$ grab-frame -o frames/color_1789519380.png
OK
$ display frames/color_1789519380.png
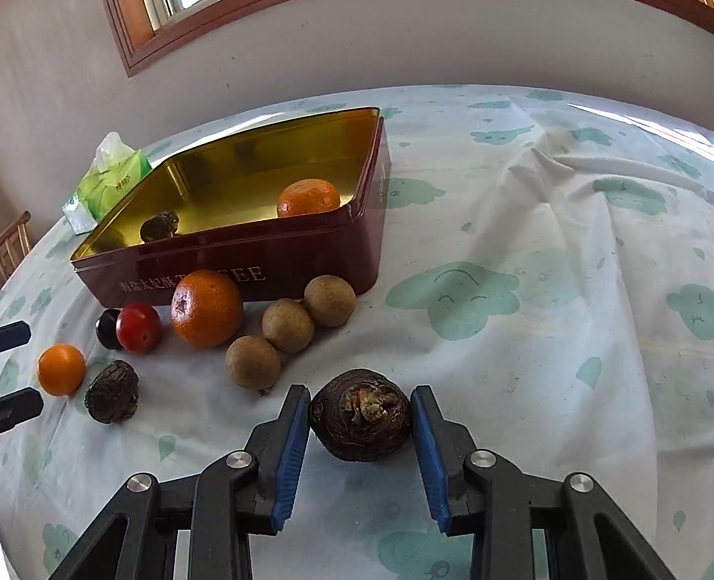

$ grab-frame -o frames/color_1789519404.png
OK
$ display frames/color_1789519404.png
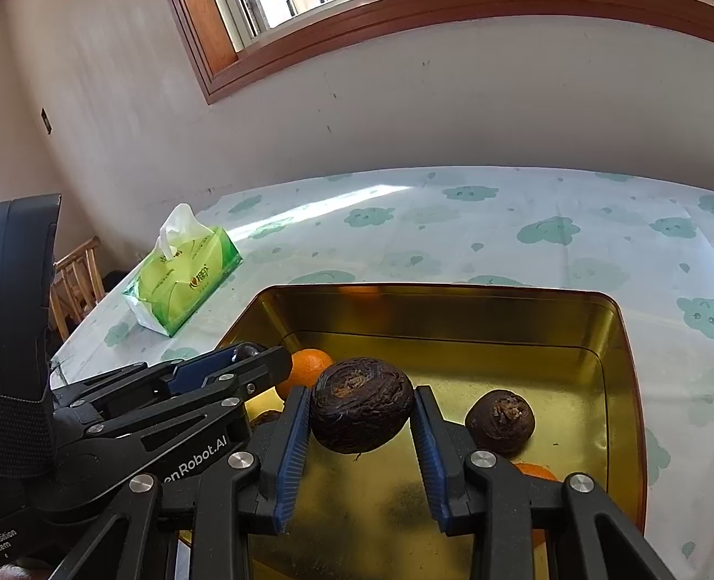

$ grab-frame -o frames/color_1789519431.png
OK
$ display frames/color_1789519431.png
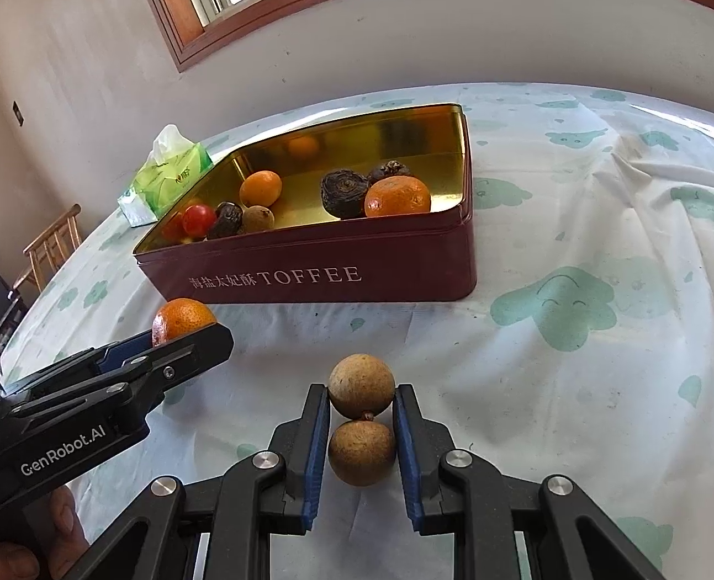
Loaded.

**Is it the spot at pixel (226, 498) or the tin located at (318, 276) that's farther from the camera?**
It would be the tin located at (318, 276).

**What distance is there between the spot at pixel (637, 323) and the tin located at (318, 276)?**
Close to 16cm.

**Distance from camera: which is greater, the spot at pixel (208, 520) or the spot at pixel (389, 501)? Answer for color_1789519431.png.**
I'd go with the spot at pixel (389, 501).

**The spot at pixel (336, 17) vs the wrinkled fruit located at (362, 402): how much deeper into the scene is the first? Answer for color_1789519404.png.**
By about 35cm.

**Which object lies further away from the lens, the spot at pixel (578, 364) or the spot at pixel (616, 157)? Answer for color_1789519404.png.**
The spot at pixel (616, 157), by depth.

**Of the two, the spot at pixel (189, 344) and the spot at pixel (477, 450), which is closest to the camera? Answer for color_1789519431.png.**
The spot at pixel (477, 450) is nearer.

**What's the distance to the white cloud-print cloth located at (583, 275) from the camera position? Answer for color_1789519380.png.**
Roughly 15cm from the viewpoint.

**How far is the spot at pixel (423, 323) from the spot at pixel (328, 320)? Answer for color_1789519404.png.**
About 7cm, straight-line.

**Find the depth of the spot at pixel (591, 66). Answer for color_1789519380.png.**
Approximately 42cm.

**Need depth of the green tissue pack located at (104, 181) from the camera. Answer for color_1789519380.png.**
Depth: 36cm.

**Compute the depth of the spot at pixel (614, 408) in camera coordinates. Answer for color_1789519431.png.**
The spot at pixel (614, 408) sits about 10cm away.

